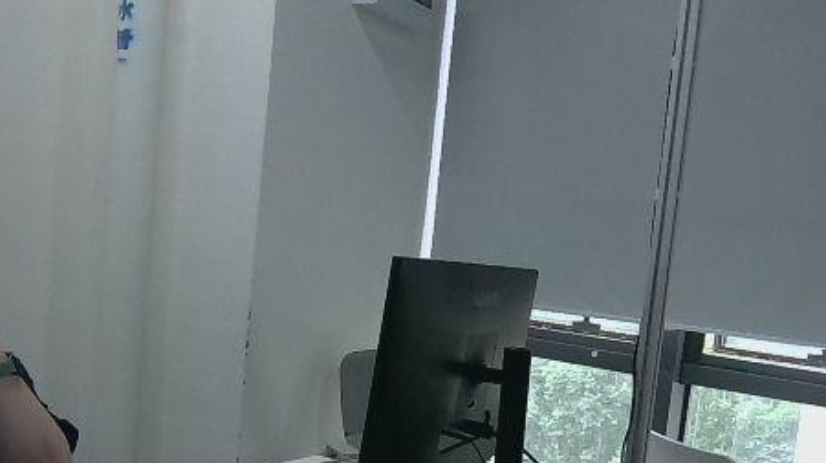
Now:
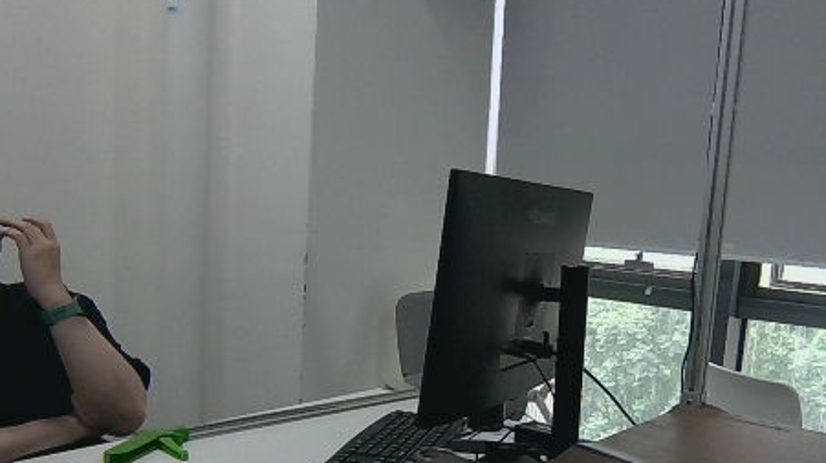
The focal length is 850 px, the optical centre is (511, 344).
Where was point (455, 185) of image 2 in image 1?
[397, 273]
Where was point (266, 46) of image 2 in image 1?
[217, 102]
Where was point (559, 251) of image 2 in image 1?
[502, 332]
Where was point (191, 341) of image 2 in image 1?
[126, 394]
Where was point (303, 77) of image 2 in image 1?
[253, 135]
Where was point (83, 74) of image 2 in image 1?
[26, 121]
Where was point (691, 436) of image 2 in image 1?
out of view
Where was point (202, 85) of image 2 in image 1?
[150, 136]
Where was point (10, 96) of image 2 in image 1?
out of view
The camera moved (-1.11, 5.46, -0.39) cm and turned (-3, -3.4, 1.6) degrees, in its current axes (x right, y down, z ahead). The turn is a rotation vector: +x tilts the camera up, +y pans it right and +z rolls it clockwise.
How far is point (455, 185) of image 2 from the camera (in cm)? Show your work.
In image 1: (397, 273)
Lens distortion: small
With the camera's turn undone = (397, 273) rotated by (3, 3.4, -1.6) degrees = (445, 231)
Shift in y = 231 − 185 = 46 px
Pixels from centre = 231 − 344 = -113 px
Depth = (focal length × move down − pixels from centre × move ahead) ÷ shift = (850 × 5.46 − (-113) × (-0.39)) ÷ 46 = (4641 − 44.07) ÷ 46 = 4596.93 ÷ 46 = 99.9 cm
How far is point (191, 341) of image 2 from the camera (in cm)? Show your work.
In image 1: (126, 394)
Lens distortion: small
With the camera's turn undone = (126, 394) rotated by (3, 3.4, -1.6) degrees = (187, 359)
Shift in y = 359 − 341 = 18 px
Pixels from centre = 359 − 344 = 15 px
Depth = (focal length × move down − pixels from centre × move ahead) ÷ shift = (850 × 5.46 − 15 × (-0.39)) ÷ 18 = (4641 − (-5.85)) ÷ 18 = 4646.85 ÷ 18 = 258.2 cm
